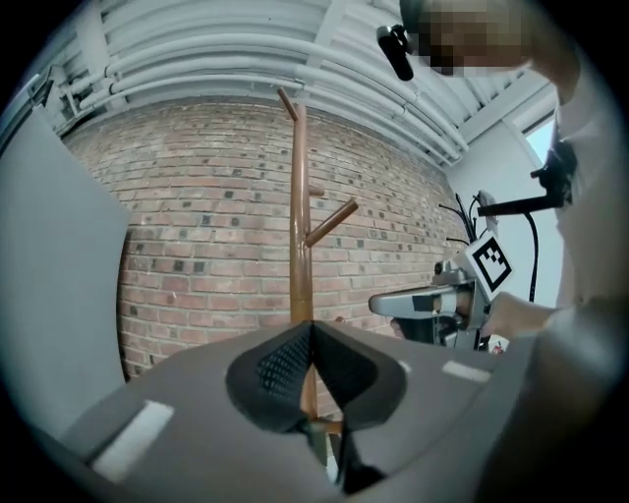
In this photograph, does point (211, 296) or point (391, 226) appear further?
point (391, 226)

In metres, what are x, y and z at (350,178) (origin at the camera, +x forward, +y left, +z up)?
(0.766, -0.209, 0.401)

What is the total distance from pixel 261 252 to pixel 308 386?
1.445 ft

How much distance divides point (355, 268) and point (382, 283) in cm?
16.8

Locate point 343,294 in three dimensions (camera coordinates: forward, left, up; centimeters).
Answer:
(57.9, -12.4, -18.1)

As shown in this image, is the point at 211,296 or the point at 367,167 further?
the point at 367,167

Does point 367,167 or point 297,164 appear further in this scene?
point 367,167

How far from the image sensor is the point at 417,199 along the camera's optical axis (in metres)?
0.95

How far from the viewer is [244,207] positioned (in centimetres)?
54.2

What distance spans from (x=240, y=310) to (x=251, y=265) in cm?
16.1

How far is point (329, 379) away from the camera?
0.273 feet

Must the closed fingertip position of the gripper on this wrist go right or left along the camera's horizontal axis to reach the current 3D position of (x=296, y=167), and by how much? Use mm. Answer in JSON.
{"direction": "left", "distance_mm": 40}

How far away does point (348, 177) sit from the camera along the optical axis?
0.76 m

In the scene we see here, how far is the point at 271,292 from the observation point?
498 mm

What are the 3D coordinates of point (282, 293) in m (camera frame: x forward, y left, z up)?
(0.509, 0.108, -0.155)

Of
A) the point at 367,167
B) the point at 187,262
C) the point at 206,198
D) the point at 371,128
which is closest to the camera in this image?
the point at 187,262

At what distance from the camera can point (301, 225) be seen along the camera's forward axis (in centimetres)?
22.4

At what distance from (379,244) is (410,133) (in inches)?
49.80

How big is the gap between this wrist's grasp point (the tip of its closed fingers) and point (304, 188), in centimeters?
21.4

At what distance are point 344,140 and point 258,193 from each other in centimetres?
72.6

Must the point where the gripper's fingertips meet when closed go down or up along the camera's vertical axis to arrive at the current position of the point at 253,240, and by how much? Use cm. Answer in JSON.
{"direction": "up", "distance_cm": 8.9}

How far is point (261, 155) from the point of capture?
0.63 meters

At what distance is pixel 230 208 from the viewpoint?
20.62 inches

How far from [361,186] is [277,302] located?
2.395ft

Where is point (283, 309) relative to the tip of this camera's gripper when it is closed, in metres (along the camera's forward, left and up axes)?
(0.385, 0.112, -0.160)

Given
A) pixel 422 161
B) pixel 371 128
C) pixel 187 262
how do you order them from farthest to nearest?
pixel 422 161 → pixel 371 128 → pixel 187 262

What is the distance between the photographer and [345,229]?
0.66 metres
